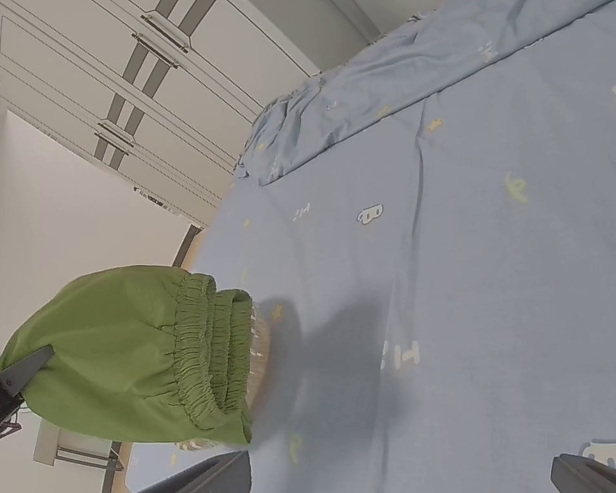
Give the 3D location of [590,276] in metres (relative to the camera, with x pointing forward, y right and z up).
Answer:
(0.216, 0.239, -0.018)

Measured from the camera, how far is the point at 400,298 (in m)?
0.377

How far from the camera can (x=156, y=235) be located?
3625 millimetres

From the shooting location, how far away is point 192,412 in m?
0.278

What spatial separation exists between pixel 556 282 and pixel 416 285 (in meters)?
0.162

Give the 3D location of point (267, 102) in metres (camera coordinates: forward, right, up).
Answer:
(1.455, -0.193, 0.628)

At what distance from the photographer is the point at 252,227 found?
0.919 m

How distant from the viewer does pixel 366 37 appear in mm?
1529

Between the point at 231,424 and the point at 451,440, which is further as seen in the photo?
the point at 231,424

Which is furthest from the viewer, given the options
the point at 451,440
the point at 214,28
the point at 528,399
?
the point at 214,28

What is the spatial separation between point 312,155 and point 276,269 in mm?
327

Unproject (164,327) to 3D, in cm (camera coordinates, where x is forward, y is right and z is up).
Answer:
(31.7, -14.3, -7.4)

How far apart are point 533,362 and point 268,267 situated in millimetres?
555

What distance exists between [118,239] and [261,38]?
285.7 centimetres

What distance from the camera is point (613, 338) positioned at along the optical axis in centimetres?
17.7

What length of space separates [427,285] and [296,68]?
1192 millimetres

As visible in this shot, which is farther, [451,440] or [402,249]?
[402,249]

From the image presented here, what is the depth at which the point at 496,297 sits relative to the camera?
281mm

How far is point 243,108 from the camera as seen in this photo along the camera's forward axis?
1518 mm

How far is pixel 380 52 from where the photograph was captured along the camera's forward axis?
2.684ft

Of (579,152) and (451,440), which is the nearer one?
(451,440)

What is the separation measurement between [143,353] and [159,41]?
1.454m

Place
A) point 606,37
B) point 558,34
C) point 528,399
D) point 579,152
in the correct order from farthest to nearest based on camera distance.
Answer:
point 558,34, point 606,37, point 579,152, point 528,399
